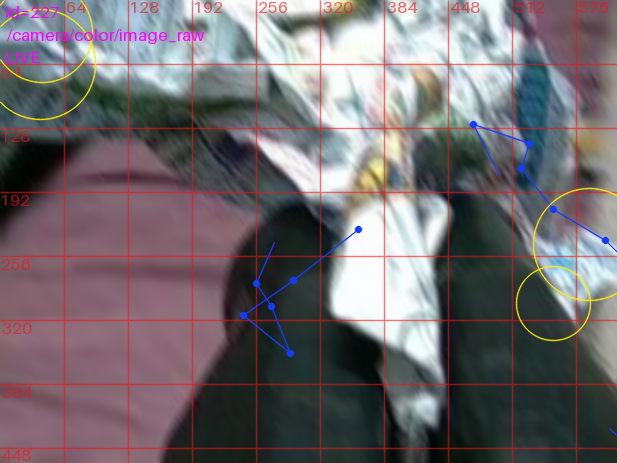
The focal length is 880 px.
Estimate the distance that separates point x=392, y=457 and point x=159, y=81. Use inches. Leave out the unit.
1.8

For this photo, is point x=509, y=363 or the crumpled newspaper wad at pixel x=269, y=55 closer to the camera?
point x=509, y=363

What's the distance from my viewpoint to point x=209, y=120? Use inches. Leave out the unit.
3.8

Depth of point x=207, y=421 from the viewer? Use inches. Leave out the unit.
2.5

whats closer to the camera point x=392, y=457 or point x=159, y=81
point x=392, y=457

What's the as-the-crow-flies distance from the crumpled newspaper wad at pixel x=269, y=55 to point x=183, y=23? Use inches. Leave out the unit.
0.4

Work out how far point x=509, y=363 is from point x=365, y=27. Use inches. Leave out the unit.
2.1

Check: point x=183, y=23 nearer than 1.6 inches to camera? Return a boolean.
False

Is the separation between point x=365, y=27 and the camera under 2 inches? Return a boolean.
False

